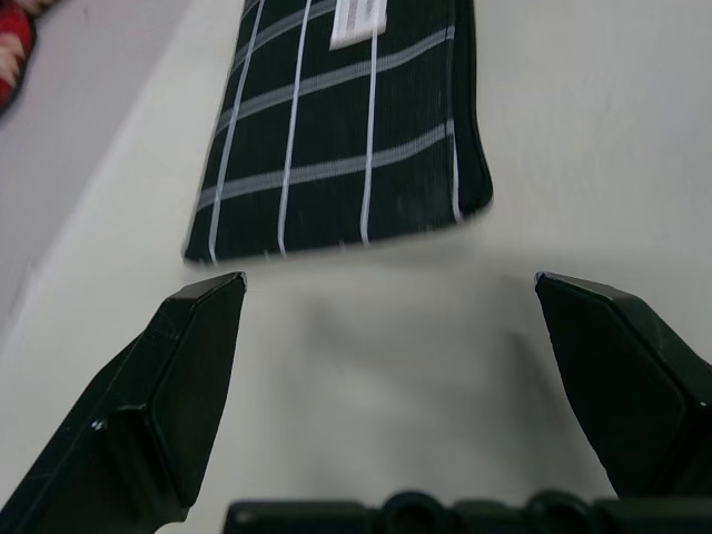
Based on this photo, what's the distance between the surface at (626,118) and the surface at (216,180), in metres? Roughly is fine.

0.16 m.

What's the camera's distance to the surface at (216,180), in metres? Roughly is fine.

0.19 m.

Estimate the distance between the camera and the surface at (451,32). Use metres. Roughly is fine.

0.15 m.

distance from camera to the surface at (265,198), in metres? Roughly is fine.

0.17 m.

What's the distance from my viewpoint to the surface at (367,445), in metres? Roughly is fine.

0.12 m.

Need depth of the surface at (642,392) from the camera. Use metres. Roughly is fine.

0.07 m.

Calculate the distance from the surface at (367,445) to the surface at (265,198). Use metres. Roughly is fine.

0.10 m.

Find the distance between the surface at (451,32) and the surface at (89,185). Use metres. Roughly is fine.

0.25 m.

